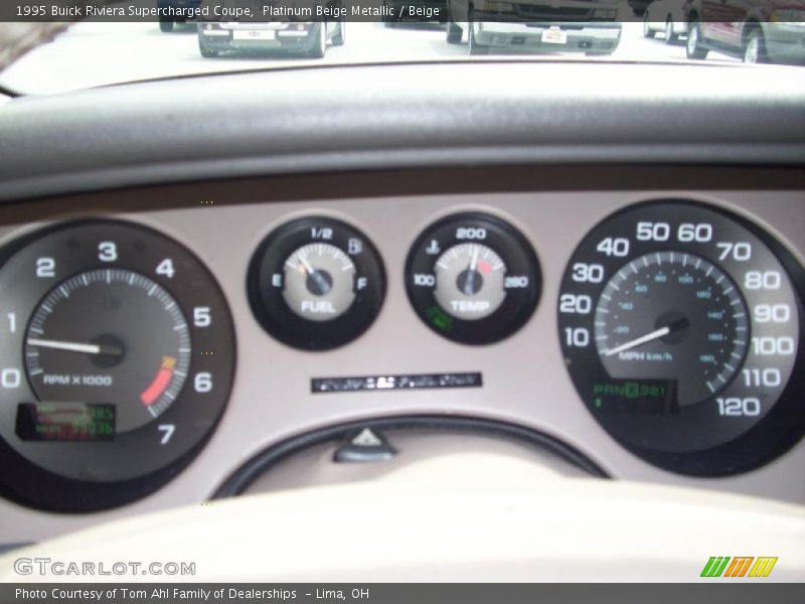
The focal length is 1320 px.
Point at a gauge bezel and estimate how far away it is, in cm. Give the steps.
Pixel: (277, 303)
Opposite edges: (248, 274), (384, 298)
Size in pixels = sqrt((384 - 248)**2 + (298 - 274)**2) = 138 px
True size ~ 6.7 cm
Depth = focal length * true size / size in pixels = 1320 * 6.7 / 138 = 64.1 cm
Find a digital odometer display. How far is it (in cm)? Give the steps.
Pixel: (65, 422)
Opposite edges: (17, 421), (114, 422)
Size in pixels = sqrt((114 - 17)**2 + (422 - 421)**2) = 97 px
True size ~ 4.7 cm
Depth = focal length * true size / size in pixels = 1320 * 4.7 / 97 = 64.0 cm
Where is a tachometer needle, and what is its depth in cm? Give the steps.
Pixel: (75, 347)
Opposite edges: (26, 341), (122, 352)
Size in pixels = sqrt((122 - 26)**2 + (352 - 341)**2) = 97 px
True size ~ 4.6 cm
Depth = focal length * true size / size in pixels = 1320 * 4.6 / 97 = 62.6 cm
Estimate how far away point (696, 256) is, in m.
0.650
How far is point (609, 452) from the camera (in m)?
0.639
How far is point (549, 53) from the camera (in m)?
0.618
